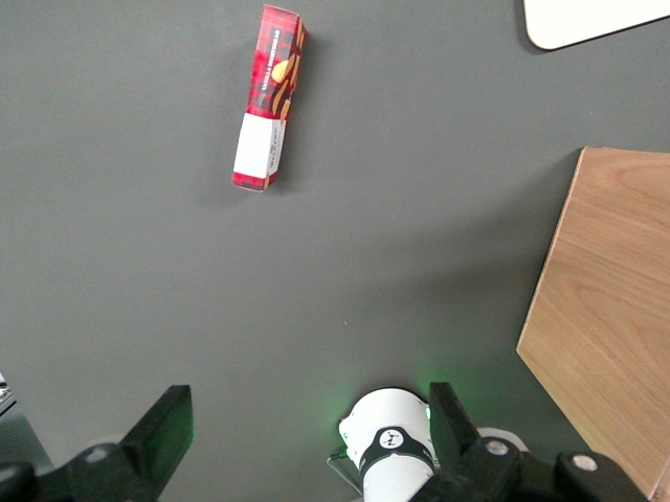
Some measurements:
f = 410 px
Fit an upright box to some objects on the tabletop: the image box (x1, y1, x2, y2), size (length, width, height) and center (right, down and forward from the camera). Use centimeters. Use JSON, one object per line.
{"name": "red cookie box", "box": [232, 5, 307, 191], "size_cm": [21.0, 5.2, 9.5], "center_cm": [-8.3, -19.3, 54.0]}

